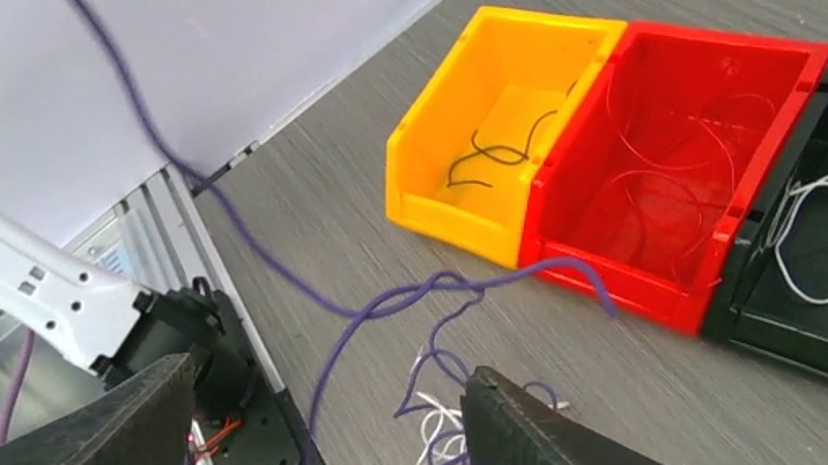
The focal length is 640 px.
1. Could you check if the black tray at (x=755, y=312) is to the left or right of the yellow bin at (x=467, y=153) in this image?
Right.
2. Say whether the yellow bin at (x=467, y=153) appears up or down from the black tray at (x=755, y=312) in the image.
Up.
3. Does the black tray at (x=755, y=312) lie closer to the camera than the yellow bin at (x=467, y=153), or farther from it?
Closer.
